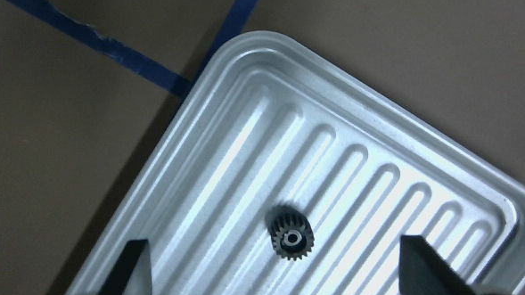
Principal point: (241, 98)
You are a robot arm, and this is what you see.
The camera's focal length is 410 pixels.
Assuming camera axes x right, y down, z forward, what's the position vector of the gear with respect to the gripper fingertips, in centimetres? (1.2, 0.6, 4.3)
